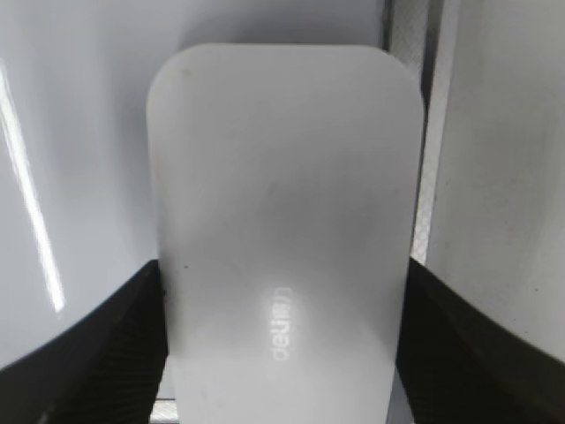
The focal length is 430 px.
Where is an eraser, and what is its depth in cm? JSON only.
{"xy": [282, 177], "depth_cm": 9.8}
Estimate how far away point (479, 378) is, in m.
0.071
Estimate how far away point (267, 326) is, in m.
0.110
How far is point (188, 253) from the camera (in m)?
0.104
